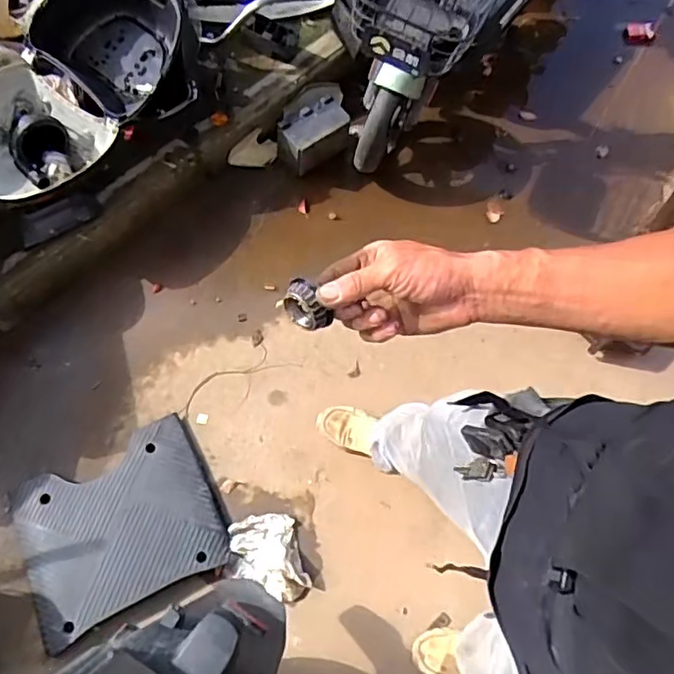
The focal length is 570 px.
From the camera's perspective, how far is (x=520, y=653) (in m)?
0.494

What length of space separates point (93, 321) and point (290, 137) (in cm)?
82.3

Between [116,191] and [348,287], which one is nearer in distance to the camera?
[348,287]

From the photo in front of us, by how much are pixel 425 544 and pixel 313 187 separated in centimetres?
110.4

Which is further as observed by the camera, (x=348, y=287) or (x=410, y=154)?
(x=410, y=154)

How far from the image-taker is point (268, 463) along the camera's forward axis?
1.477 m

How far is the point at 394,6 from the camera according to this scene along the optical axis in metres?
1.338

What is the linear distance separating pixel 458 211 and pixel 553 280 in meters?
1.406

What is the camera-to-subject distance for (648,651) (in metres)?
0.335

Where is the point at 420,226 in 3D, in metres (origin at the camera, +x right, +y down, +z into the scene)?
(0.269, -0.357, 1.832)

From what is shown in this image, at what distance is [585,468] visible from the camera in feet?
1.598

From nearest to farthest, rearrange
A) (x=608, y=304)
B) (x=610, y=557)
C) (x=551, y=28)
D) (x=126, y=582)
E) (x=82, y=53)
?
(x=610, y=557) → (x=608, y=304) → (x=126, y=582) → (x=82, y=53) → (x=551, y=28)

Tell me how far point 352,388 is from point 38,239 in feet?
3.232

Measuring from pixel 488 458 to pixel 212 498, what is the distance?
941 mm

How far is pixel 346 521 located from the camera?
1425 millimetres

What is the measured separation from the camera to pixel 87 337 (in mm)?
1615

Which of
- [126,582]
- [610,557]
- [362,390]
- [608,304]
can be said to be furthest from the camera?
[362,390]

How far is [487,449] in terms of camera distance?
633 millimetres

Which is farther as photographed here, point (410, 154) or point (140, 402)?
point (410, 154)

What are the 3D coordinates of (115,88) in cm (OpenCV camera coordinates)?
(-69.1, -77.3, 170.0)

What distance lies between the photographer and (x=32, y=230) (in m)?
1.557

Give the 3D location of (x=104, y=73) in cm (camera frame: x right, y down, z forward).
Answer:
(-73.9, -84.0, 173.5)

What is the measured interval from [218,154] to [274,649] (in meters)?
1.367
